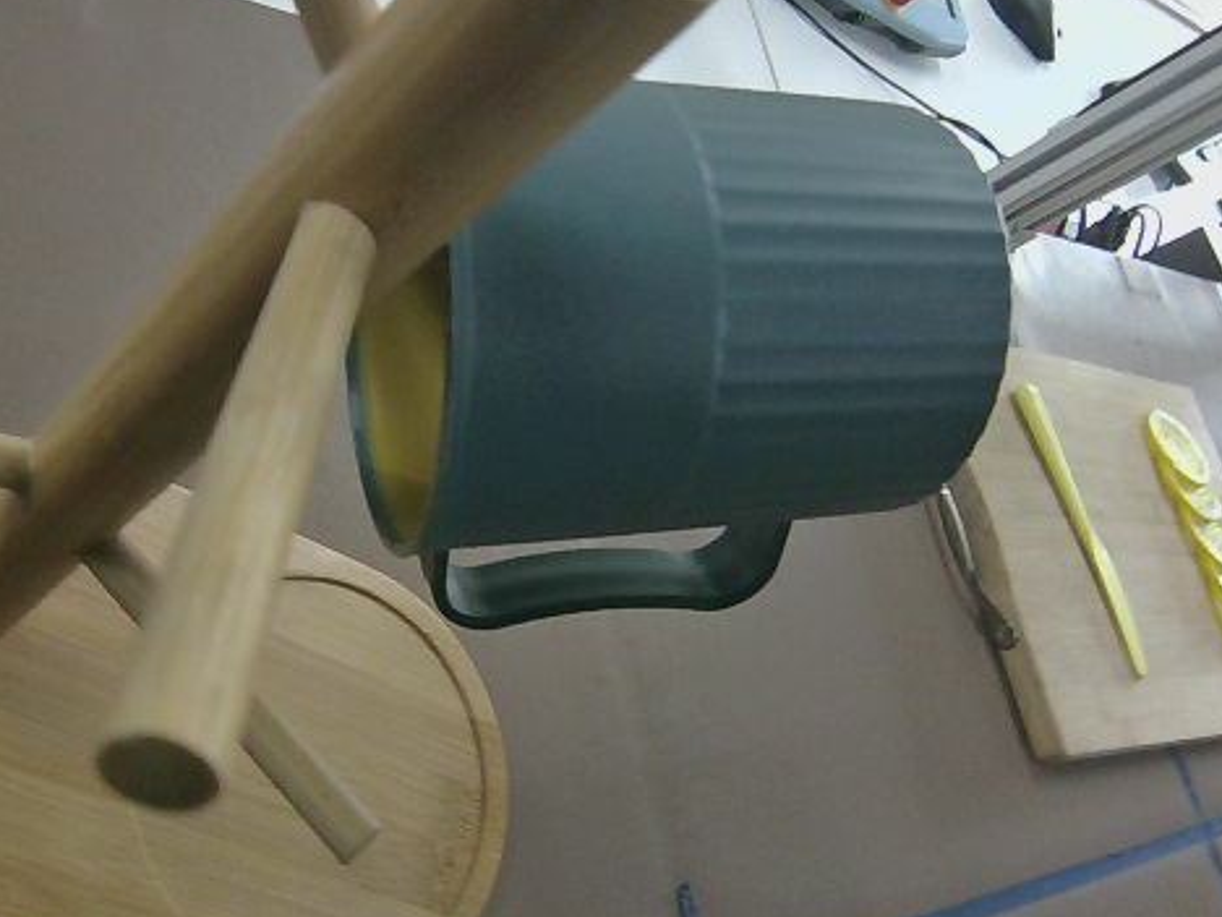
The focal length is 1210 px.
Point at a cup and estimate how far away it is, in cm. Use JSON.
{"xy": [727, 320], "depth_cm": 18.1}
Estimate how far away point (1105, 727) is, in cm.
62.1
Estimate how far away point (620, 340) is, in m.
0.177
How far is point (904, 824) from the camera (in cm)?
52.5
